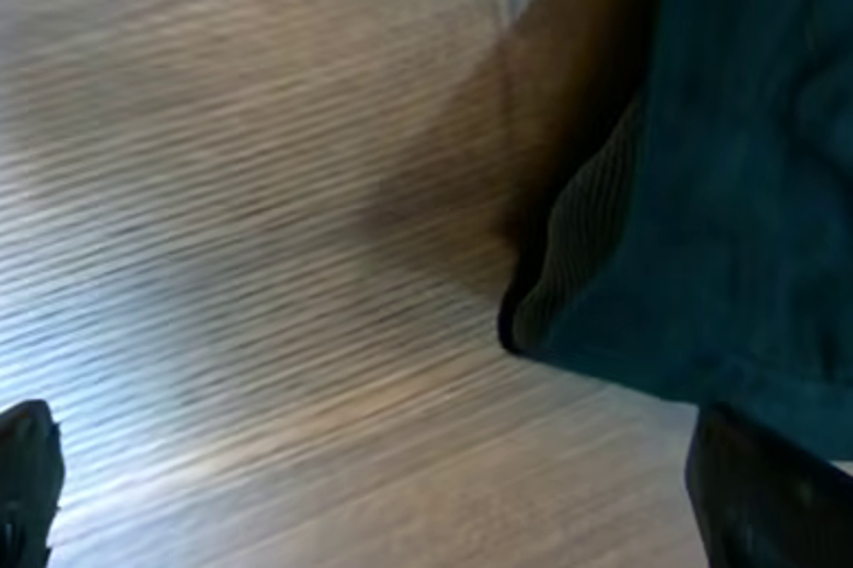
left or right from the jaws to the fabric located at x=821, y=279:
right
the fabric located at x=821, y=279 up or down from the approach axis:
down
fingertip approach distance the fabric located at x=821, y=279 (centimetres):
8.5
